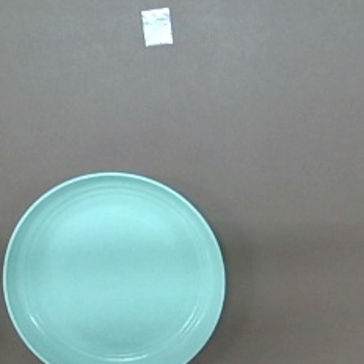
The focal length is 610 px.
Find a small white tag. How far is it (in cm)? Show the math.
Location: (157, 28)
Endpoints: (155, 8), (159, 45)
Span in the image = sqrt((159 - 155)^2 + (45 - 8)^2) = 37 px
Actual span: about 3.1 cm
Depth = focal length * actual span / span in the image = 610 * 3.1 / 37 = 51.1 cm
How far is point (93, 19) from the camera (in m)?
0.52
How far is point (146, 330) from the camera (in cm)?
56.9
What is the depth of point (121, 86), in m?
0.53
